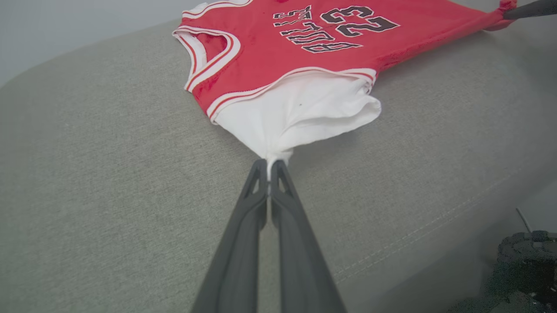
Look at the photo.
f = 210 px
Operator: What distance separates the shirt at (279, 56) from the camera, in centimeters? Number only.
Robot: 27.1
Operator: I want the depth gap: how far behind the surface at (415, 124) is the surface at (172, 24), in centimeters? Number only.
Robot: 16.2
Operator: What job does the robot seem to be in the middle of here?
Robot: It seems to be gripping and spreading out a basketball jersey, perhaps to straighten or fold it.
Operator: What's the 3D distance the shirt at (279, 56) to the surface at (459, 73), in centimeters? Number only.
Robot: 22.6
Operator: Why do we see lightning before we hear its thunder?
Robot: Light travels much faster than sound, so the flash reaches us first.
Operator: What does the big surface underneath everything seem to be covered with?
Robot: It seems to be covered with a woven fabric.
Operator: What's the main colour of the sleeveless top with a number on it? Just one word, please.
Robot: Red
